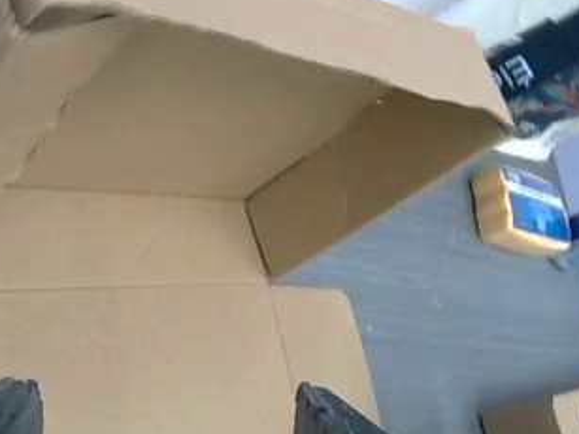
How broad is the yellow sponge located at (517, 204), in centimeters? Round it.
~7 cm.
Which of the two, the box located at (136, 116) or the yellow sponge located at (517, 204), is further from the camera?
The yellow sponge.
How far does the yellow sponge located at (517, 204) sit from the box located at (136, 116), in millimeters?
~440 mm.
